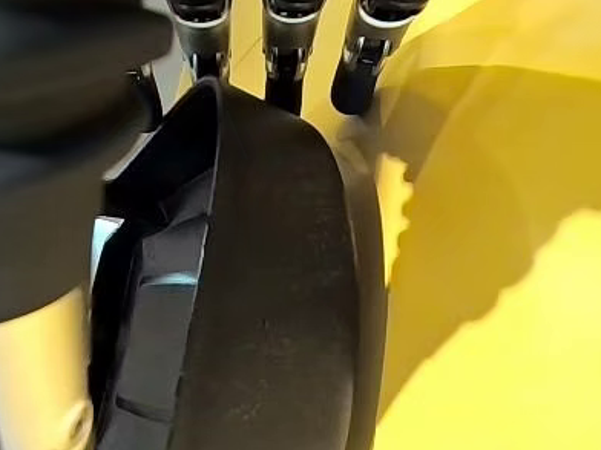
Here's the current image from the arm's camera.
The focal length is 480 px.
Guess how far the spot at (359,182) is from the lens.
About 15.0 centimetres
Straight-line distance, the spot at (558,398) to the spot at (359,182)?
About 7.3 centimetres
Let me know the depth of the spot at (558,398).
About 11.7 centimetres
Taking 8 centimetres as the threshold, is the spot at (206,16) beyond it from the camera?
Yes
